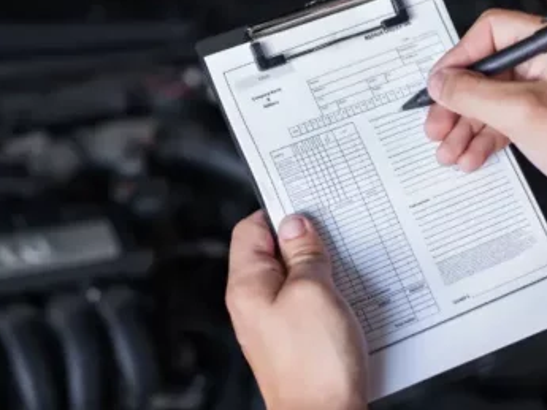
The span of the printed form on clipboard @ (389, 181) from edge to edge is 0.137 metres.
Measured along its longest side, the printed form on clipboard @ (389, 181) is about 0.218 metres.
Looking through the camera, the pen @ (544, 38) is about 0.768 metres away.
